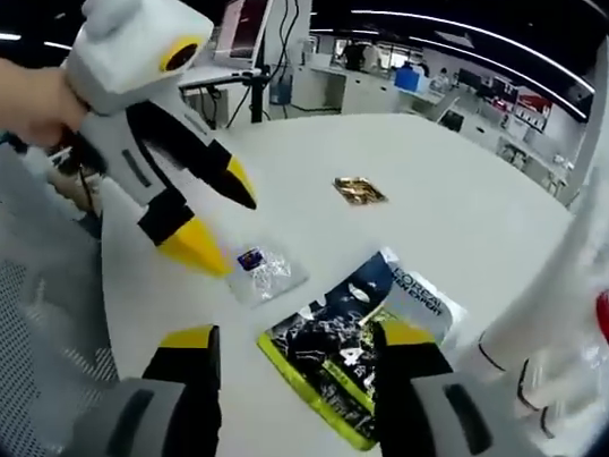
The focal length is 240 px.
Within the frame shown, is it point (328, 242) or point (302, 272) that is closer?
point (302, 272)

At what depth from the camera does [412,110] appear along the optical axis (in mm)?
2304

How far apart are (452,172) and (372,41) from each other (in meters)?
5.530

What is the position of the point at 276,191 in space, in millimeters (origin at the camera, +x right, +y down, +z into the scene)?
(-37, -50, 312)

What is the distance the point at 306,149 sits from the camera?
432 mm

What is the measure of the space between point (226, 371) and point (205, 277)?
8.8 centimetres

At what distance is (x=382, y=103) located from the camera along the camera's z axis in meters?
2.302

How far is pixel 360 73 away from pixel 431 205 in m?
3.391

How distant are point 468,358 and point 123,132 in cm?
29.2

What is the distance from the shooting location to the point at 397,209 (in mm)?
310

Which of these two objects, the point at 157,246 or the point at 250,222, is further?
the point at 250,222

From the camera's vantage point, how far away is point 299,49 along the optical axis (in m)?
3.168

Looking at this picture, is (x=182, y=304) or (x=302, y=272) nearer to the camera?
(x=182, y=304)

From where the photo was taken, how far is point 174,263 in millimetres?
203

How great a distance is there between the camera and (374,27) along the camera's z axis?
3.706m

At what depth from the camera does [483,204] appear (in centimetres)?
36.0

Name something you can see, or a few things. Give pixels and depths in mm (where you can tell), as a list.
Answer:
- gold sachet [359,188]: 338 mm
- tall tube [554,289]
- white mesh chair [5,278]
- clear sachet [259,270]

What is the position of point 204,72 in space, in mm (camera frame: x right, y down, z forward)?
(-259, -408, 485)
